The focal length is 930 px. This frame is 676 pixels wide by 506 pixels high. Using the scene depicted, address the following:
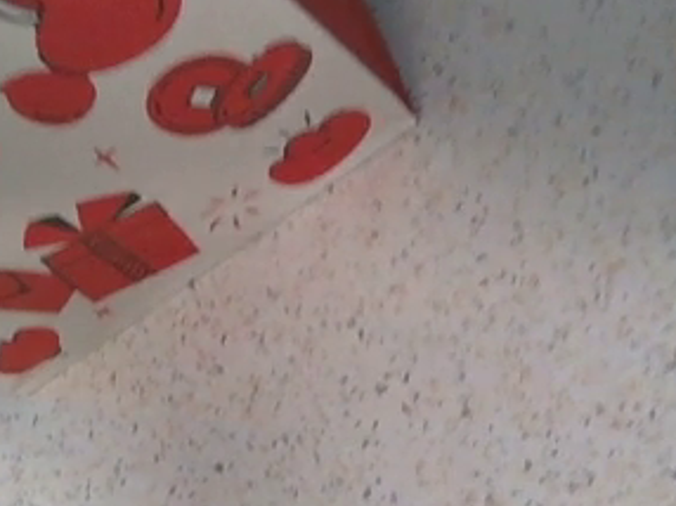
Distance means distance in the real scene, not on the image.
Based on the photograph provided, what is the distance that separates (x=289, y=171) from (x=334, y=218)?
24 mm

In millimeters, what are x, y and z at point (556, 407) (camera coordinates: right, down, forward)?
(65, 46, 274)

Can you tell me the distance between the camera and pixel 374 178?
33.2 centimetres

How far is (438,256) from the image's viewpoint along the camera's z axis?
0.310 meters

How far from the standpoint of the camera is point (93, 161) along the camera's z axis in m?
0.287

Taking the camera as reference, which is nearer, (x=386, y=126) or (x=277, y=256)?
(x=386, y=126)

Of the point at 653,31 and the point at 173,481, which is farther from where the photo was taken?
the point at 173,481

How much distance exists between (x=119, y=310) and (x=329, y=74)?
0.442 feet

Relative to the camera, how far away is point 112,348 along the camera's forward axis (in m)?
0.378

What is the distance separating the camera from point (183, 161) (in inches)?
11.93

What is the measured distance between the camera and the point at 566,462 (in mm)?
267

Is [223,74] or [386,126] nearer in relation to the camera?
[223,74]

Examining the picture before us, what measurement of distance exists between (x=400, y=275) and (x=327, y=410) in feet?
0.172

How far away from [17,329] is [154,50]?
0.141m

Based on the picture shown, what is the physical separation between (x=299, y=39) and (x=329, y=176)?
0.072 meters

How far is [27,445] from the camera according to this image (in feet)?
1.272

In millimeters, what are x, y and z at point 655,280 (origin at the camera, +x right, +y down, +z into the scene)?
(92, 8, 269)

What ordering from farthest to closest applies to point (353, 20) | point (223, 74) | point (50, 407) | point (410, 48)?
point (50, 407), point (410, 48), point (353, 20), point (223, 74)

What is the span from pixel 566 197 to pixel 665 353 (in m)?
0.059

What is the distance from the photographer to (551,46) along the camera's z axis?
0.310m

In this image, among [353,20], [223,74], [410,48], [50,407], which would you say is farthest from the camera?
[50,407]

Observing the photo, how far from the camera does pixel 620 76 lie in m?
0.294

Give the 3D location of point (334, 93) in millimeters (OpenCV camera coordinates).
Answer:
(-1, -50, 301)
